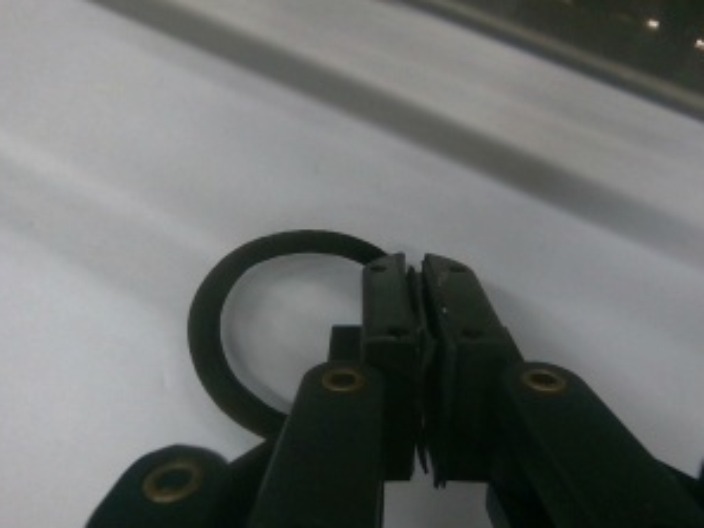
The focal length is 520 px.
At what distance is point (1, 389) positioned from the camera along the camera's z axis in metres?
0.116

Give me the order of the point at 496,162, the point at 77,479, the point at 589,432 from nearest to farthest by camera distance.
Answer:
the point at 589,432
the point at 77,479
the point at 496,162

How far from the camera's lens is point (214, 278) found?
122 millimetres

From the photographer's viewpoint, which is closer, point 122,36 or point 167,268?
point 167,268

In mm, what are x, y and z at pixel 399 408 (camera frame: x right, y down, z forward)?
(8, 23, 80)

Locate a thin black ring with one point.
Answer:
(214, 344)

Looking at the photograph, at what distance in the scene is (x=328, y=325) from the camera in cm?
12.1

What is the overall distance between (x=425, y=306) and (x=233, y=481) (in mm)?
47

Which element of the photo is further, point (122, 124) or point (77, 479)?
point (122, 124)

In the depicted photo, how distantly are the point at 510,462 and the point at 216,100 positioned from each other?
11.8 cm

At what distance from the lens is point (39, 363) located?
0.387 ft

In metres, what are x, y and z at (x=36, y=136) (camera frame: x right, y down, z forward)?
(-0.084, -0.034, 0.139)

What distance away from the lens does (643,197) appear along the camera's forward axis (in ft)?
0.427

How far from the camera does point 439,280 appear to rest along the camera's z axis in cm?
9.4

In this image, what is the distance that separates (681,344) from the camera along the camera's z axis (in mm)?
117

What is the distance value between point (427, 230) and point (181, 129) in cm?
7.1

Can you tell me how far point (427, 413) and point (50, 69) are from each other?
141 millimetres

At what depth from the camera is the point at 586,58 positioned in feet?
0.477
